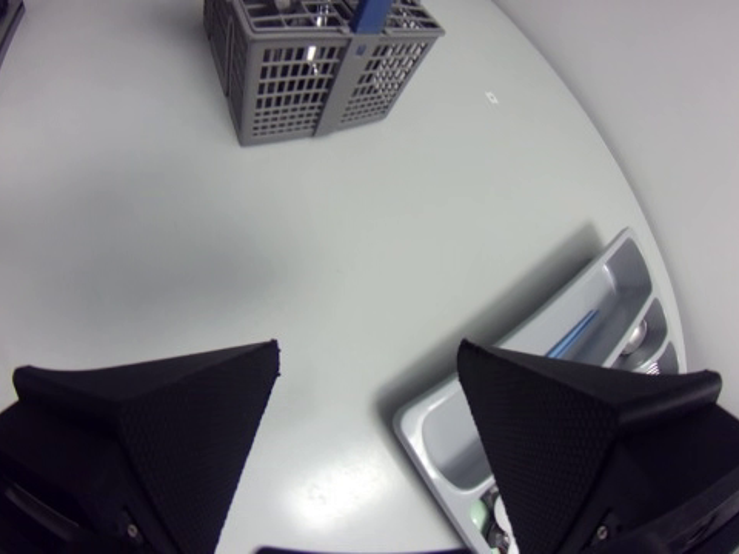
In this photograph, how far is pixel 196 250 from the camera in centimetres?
22.8

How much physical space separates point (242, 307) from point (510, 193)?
29.0cm

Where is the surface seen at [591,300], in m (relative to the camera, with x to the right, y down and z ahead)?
(0.261, 0.031, 0.353)

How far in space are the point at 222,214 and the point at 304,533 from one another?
0.790ft

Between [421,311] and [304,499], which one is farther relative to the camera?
[421,311]

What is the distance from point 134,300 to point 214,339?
65 mm

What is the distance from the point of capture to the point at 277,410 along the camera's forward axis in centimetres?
21.8

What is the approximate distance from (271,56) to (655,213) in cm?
64.9

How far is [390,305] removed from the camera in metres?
0.266

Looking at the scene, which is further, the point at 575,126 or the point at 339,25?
the point at 575,126

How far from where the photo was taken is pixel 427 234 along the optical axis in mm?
296

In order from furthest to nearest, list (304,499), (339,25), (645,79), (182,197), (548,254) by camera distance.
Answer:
(645,79)
(548,254)
(182,197)
(304,499)
(339,25)

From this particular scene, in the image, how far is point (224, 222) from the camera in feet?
0.790

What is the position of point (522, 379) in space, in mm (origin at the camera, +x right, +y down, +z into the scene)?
(36, 25, 75)

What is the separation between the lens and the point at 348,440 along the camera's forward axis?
227 millimetres

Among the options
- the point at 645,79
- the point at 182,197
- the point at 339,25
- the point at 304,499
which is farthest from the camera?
the point at 645,79

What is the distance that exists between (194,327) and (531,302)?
0.967ft

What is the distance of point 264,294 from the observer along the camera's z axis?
237mm

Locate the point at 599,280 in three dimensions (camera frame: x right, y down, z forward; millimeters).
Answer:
(285, 8, 367)

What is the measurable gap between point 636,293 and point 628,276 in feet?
0.082

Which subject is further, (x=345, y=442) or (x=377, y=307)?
(x=377, y=307)

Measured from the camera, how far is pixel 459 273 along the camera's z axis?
0.296m

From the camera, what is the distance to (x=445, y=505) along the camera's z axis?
206 millimetres
